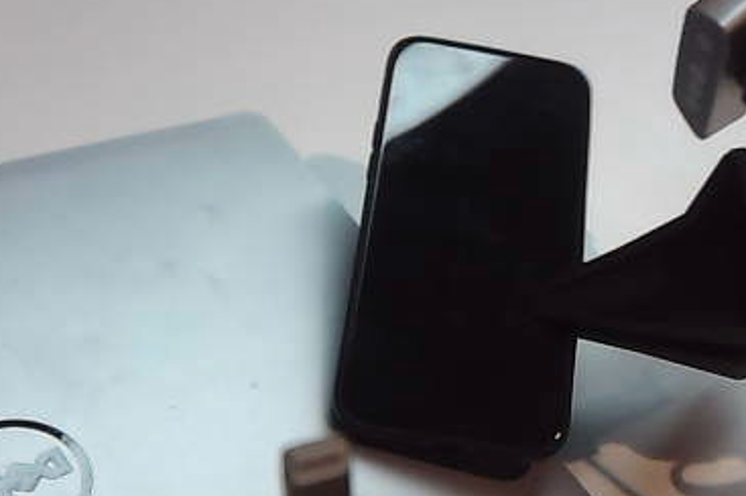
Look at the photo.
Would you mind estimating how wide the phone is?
7.7 cm

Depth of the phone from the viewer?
33.0 cm

